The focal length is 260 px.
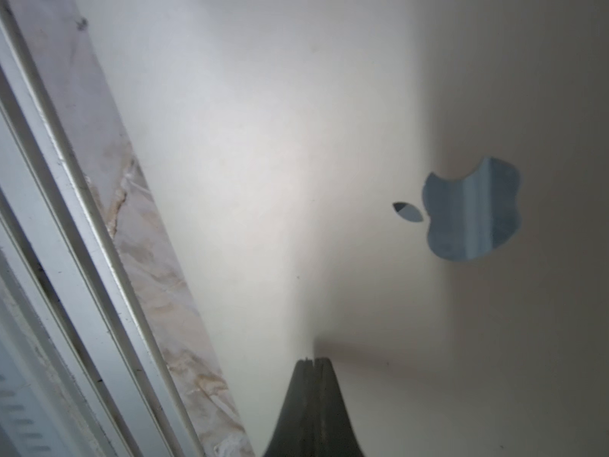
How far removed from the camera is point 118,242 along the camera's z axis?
4.86 inches

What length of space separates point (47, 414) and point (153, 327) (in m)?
0.105

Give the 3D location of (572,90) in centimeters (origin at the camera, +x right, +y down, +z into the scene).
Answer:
(8.0, -3.8, 7.3)

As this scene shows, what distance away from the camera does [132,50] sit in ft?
0.302

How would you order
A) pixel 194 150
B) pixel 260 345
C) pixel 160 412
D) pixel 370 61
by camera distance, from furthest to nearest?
pixel 160 412
pixel 260 345
pixel 194 150
pixel 370 61

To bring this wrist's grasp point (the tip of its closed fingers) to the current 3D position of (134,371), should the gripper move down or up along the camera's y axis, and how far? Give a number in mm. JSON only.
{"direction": "down", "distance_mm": 25}

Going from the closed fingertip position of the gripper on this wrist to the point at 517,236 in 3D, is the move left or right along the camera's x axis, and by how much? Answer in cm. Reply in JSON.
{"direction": "right", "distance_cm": 7.2}

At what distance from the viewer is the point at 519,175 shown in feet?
0.270

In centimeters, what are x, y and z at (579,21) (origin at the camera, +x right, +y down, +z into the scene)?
(7.6, -5.3, 6.7)

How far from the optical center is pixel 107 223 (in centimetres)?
12.1

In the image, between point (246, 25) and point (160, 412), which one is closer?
point (246, 25)

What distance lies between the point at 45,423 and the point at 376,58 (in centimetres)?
26.2

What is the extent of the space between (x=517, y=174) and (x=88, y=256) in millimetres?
187

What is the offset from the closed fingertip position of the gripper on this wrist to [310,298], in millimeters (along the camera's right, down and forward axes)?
(-2, -23, 14)

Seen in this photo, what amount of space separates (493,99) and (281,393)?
0.145 metres

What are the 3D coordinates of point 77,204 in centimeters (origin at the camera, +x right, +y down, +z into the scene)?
(-10.3, -1.0, 12.1)

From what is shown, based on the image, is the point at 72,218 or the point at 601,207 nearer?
the point at 601,207

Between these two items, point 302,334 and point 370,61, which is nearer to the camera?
point 370,61

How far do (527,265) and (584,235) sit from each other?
0.064 feet

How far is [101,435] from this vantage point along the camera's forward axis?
0.167 meters

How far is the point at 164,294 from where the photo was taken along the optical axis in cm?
12.9

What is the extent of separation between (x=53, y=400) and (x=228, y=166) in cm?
18.3

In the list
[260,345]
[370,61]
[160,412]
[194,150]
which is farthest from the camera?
[160,412]

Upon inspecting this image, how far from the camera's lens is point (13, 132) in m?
0.115

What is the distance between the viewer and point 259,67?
8.0cm

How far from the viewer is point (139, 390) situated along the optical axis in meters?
0.152

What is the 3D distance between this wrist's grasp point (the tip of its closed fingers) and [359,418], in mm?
54
